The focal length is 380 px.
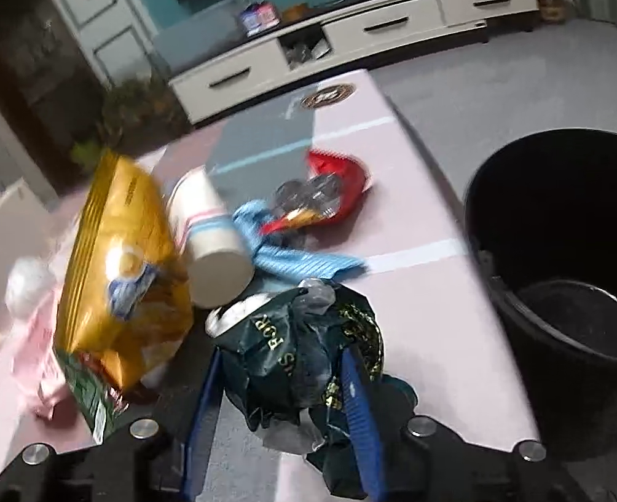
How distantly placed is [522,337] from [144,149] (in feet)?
6.31

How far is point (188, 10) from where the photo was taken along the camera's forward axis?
173.0cm

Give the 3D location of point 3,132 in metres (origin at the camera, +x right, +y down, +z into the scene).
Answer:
(-2.299, -0.932, 2.089)

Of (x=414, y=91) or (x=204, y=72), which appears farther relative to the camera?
(x=204, y=72)

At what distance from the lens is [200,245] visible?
23.7 centimetres

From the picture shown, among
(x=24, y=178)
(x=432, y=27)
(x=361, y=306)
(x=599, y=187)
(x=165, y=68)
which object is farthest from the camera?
(x=24, y=178)

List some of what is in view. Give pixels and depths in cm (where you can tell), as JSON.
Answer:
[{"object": "paper cup", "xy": [211, 243], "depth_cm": 23.9}, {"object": "black bin", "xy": [482, 231]}, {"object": "crumpled dark green wrapper", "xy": [291, 347], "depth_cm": 10.3}, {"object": "yellow chip bag", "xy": [119, 280], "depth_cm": 17.2}, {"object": "red wrapper", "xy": [340, 181], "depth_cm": 26.4}]

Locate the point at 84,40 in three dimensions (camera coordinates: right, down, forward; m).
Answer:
(-1.344, -1.305, 1.757)

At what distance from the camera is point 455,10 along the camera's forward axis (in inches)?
60.01

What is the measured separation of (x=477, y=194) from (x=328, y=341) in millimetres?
188

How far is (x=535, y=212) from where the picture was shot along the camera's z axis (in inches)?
11.42

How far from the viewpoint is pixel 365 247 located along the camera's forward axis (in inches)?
10.17

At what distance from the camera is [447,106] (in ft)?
4.11

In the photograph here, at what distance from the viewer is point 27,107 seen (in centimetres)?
225.7

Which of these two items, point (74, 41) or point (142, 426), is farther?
point (74, 41)

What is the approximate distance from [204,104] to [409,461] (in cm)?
202.5

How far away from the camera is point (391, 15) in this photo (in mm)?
1557

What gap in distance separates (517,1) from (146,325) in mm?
2212
